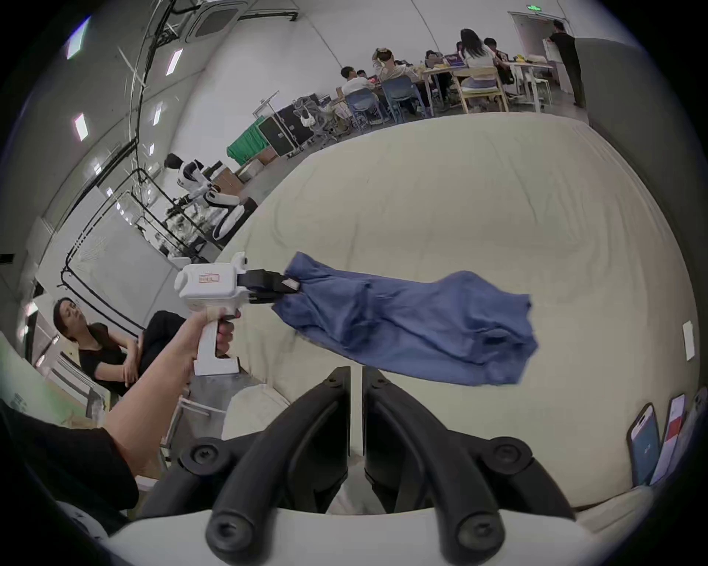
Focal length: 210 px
Give me the depth of the surface at (290, 190). Use inches.
43.2 inches.

Is the surface at (246, 300) less than 9 inches out from the lens?
No.

Given 50 inches, is the surface at (403, 116) nearer the camera than that?
No.

When you look at this photo, can you tell me which of the two, the surface at (374, 118) or the surface at (434, 168), is positioned farther away from the camera that took it?
The surface at (374, 118).

what is distance of the surface at (227, 285) to the camera
Use inches.
12.0 inches.

What distance is the surface at (284, 252) from the camera at in inches?
26.9 inches.

